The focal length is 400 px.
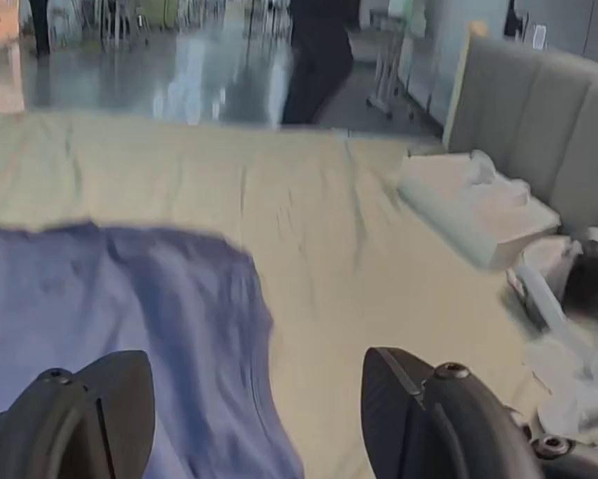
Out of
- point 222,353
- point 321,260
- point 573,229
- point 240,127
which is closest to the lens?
point 222,353

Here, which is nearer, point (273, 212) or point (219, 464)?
point (219, 464)

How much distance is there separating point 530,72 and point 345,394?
78.3 cm

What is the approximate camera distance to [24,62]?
3795mm

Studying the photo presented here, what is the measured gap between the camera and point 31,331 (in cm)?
36.9

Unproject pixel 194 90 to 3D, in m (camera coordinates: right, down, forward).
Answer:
(-0.908, -1.301, 3.240)

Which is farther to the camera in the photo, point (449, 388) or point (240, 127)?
point (240, 127)

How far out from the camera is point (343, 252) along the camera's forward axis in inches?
24.06

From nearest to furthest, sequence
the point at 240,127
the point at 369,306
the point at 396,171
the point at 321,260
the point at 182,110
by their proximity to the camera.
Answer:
the point at 369,306, the point at 321,260, the point at 396,171, the point at 240,127, the point at 182,110

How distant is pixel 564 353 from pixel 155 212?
65.1cm

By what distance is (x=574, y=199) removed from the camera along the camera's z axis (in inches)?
25.37

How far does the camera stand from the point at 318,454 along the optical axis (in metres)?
0.337

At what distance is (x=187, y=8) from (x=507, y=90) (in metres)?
6.679

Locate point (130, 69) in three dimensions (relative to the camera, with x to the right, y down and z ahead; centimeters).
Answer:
(-182.3, -183.7, 378.6)

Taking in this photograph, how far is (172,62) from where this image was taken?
420.1cm

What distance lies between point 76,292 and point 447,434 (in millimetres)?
471

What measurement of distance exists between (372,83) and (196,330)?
182.93 inches

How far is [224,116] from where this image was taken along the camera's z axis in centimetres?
273.8

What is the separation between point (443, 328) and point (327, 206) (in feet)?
1.058

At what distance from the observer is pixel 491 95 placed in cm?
90.1

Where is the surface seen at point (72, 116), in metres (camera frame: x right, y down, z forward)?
(-0.627, -0.333, 0.944)

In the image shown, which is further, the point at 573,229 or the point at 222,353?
the point at 573,229

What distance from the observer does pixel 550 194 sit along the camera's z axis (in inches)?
28.00
